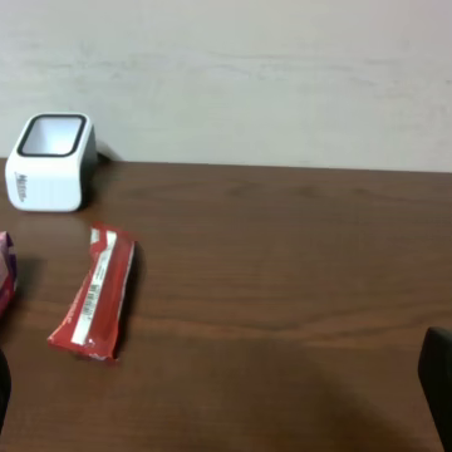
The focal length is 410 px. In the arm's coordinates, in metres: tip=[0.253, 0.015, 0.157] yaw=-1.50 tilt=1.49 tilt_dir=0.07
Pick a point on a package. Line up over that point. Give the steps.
Package: pixel (87, 333)
Spot straight below the gripper: below the image
Offset right in the image ~ -0.085 m
Offset up in the image ~ 0.148 m
Image right, in the arm's axes = (cos(yaw), sin(yaw)) = (cos(-1.50), sin(-1.50)) = (0.071, -0.997)
Image up, in the arm's axes = (-sin(yaw), cos(yaw)) = (0.997, 0.071)
Move = offset right * image right + offset up * image up = -0.085 * (0.071, -0.997) + 0.148 * (0.997, 0.071) = (0.142, 0.095) m
Target = tip + move = (0.253, 0.015) + (0.142, 0.095) = (0.395, 0.110) m
Length of the move = sqrt(0.142**2 + 0.095**2) = 0.171 m
Lined up before moving (within 0.02 m)? 0.171 >= 0.02, so no
